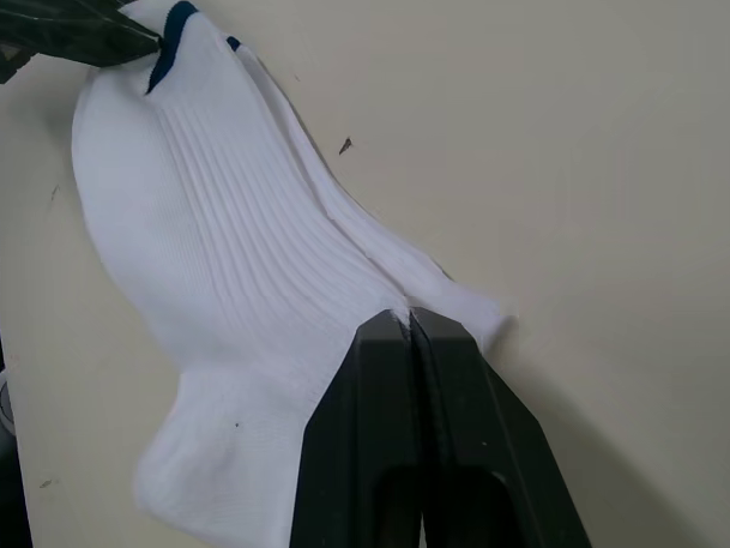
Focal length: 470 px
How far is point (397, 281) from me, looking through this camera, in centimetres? Roughly 10.9 cm from the viewpoint.
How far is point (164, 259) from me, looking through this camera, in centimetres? Roughly 15.0 cm from the viewpoint.
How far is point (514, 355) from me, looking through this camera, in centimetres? Roughly 10.1 cm from the viewpoint.
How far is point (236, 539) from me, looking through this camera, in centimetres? Roughly 10.9 cm from the viewpoint.
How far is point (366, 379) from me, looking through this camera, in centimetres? Roughly 6.8 cm from the viewpoint.
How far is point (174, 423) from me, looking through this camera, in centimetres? Roughly 12.9 cm from the viewpoint.
